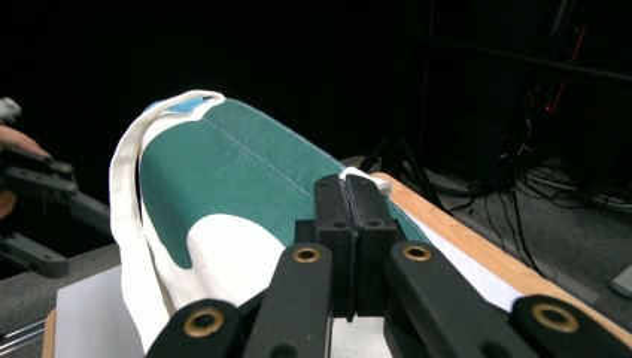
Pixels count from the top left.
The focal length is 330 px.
What's the distance to pixel x=509, y=115 from the camera position? Round it.
Around 1.4 meters.
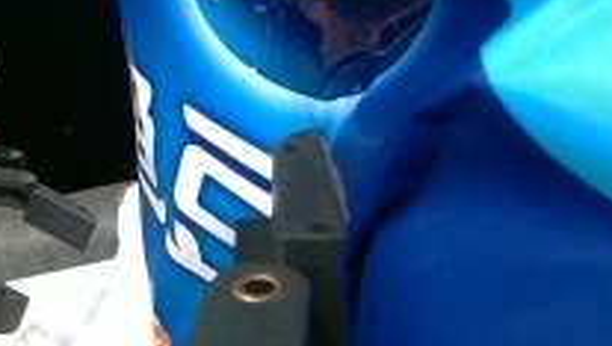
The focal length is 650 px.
What's the distance to pixel x=7, y=329 from the camera position? Round it.
Around 0.3 meters.
